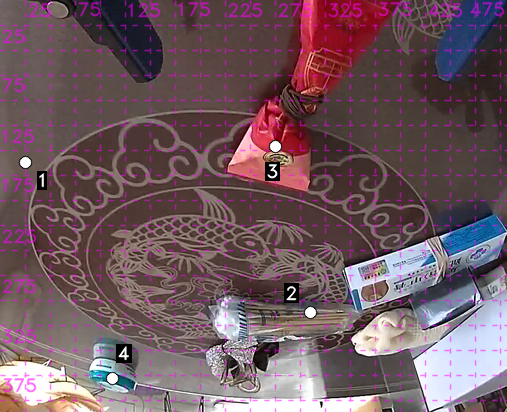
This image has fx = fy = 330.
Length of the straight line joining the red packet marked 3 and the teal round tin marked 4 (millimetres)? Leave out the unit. 425
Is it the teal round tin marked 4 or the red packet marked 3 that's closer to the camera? red packet
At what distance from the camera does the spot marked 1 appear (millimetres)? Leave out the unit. 187
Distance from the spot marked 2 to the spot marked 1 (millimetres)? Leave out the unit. 265
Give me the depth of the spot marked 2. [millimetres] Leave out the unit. 288
